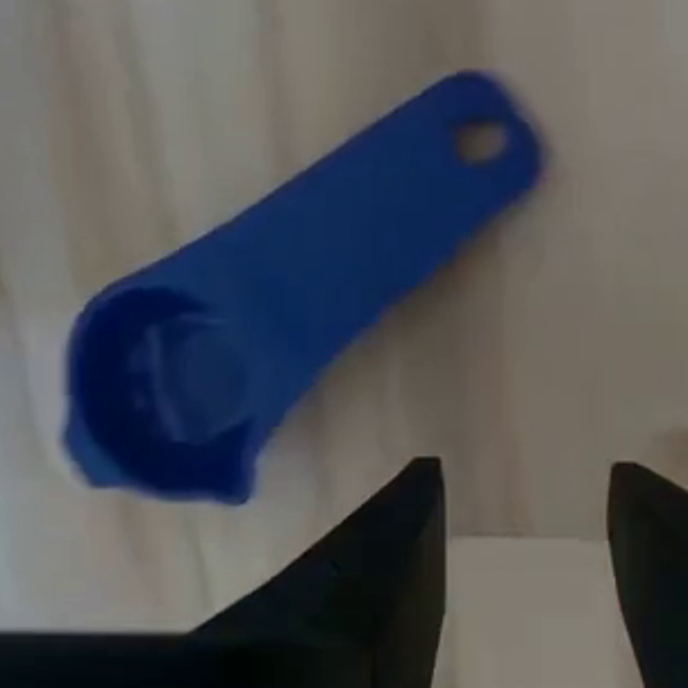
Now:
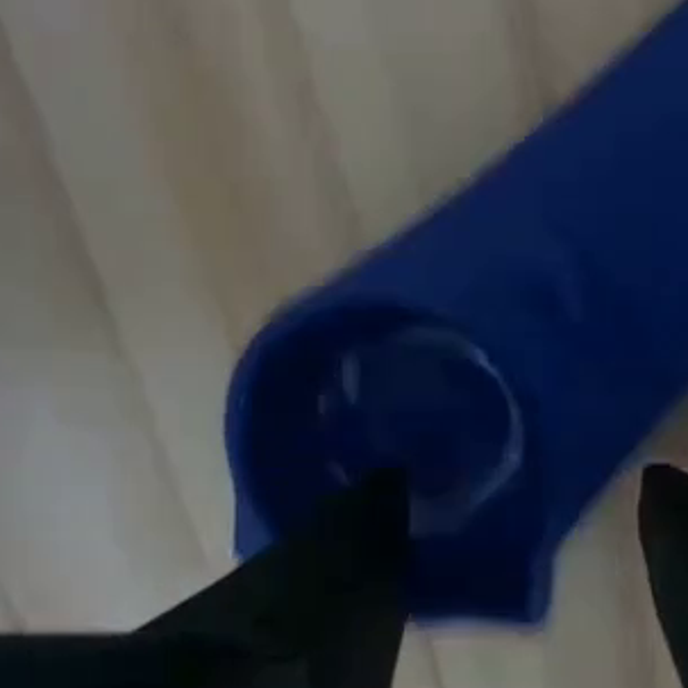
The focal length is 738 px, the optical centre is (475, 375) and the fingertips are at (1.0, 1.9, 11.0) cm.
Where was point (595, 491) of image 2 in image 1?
[283, 415]
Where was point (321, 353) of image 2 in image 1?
[128, 325]
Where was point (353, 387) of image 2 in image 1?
[155, 346]
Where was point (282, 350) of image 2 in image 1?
[107, 316]
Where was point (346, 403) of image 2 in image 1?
[150, 357]
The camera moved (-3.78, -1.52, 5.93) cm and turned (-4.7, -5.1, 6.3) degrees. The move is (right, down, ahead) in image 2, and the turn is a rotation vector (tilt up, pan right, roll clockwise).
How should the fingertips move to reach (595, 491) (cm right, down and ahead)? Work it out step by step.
Match in image 1: (283, 415)
Lens distortion: small
With the camera's turn undone = (283, 415) rotated by (4.7, 5.1, -6.3) degrees = (354, 371)
Parallax in x = 354 - 595 = -241 px
Pixels from centre = 354 - 475 = -121 px
Depth = (focal length · move right - pixels from centre · move ahead) / parallax = (738 · (-3.78) - (-121) · 5.93) / (-241) = (-2789.64 - (-717.53)) / (-241) = -2072.11 / (-241) = 8.6 cm
Right of the camera = (x - centre x) · depth / focal length = (595 - 475) · 8.6 / 738 = 1.4 cm
Down from the camera = (y - centre y) · depth / focal length = (491 - 375) · 8.6 / 738 = 1.4 cm
Offset = (right, down, depth) - fingertips = (1.4, 1.4, 8.6) - (1.0, 1.9, 11.0) = (0.4, -0.5, -2.4) cm
Between the fingers? maybe
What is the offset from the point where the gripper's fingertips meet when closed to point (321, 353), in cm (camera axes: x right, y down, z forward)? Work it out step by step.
Match in image 1: (128, 325)
Lens distortion: small
With the camera's turn undone = (128, 325) rotated by (4.7, 5.1, -6.3) degrees = (197, 301)
Parallax in x = 197 - 321 = -124 px
Pixels from centre = 197 - 475 = -278 px
Depth = (focal length · move right - pixels from centre · move ahead) / parallax = (738 · (-3.78) - (-278) · 5.93) / (-124) = (-2789.64 - (-1648.54)) / (-124) = -1141.1 / (-124) = 9.2 cm
Right of the camera = (x - centre x) · depth / focal length = (321 - 475) · 9.2 / 738 = -1.9 cm
Down from the camera = (y - centre y) · depth / focal length = (353 - 375) · 9.2 / 738 = -0.3 cm
Offset = (right, down, depth) - fingertips = (-1.9, -0.3, 9.2) - (1.0, 1.9, 11.0) = (-2.9, -2.2, -1.8) cm
Between the fingers? no
